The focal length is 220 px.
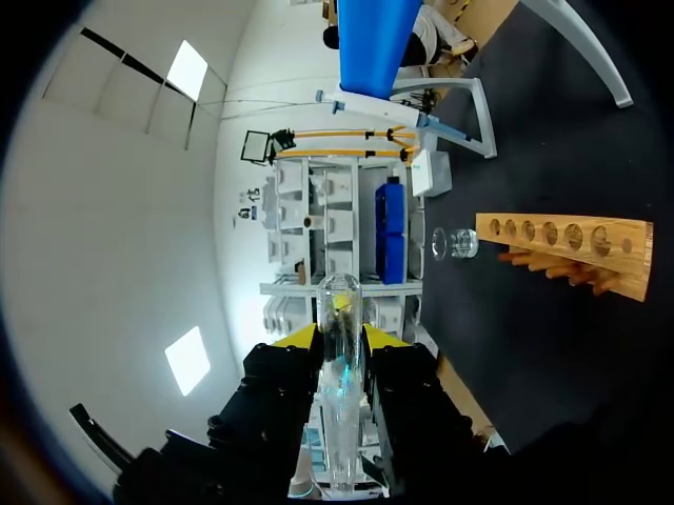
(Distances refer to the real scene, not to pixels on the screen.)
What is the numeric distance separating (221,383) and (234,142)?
3.126 meters

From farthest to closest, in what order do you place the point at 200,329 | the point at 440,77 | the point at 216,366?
the point at 216,366 > the point at 200,329 > the point at 440,77

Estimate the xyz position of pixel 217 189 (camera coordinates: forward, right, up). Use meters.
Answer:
(2.380, -1.524, 0.686)

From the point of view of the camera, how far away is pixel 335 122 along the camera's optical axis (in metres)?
2.230

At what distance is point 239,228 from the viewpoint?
2.425 meters

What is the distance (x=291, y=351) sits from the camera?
9.9 centimetres

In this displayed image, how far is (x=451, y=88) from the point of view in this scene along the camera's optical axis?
1.275ft

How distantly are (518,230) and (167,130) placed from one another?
2429 millimetres

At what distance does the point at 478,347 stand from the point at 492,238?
0.869ft

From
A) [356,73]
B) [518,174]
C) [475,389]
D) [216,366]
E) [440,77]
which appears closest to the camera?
[356,73]

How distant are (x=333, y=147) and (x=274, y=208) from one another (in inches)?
36.62

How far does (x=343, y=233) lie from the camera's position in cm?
180.4

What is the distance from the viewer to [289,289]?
1.920m

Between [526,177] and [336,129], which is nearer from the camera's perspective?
[526,177]

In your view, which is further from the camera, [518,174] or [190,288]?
[190,288]

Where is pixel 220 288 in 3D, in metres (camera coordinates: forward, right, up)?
(2.523, -1.549, -0.557)

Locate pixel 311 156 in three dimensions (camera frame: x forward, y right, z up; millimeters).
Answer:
(1765, -254, 755)

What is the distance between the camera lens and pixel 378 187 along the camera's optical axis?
2.322 metres

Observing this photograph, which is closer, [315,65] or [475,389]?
[475,389]

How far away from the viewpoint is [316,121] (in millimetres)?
2240

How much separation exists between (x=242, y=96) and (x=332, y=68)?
3.981ft

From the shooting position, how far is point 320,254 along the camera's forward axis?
2.284 metres

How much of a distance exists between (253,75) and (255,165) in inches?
55.55
